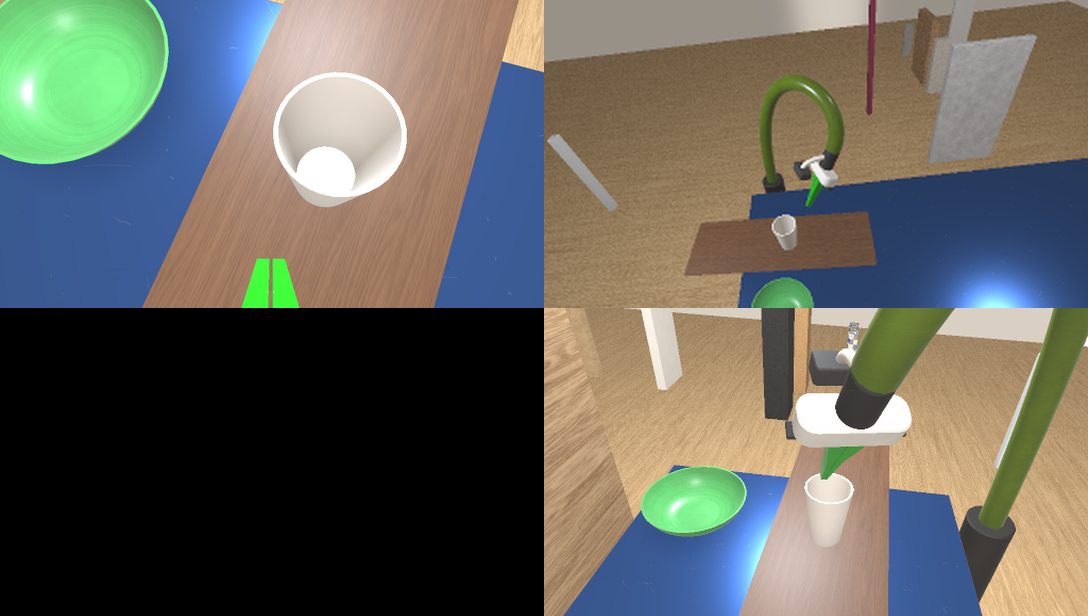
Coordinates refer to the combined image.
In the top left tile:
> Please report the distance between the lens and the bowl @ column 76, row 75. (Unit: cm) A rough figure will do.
Close to 39 centimetres.
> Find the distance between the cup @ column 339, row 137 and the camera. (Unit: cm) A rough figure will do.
That's 33 centimetres.
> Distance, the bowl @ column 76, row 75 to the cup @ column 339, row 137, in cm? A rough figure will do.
Around 26 centimetres.
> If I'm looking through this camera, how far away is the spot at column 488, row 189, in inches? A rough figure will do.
The spot at column 488, row 189 sits about 13 inches away.
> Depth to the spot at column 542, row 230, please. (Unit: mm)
I'd estimate 325 millimetres.
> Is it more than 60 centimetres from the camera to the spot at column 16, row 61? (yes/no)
no
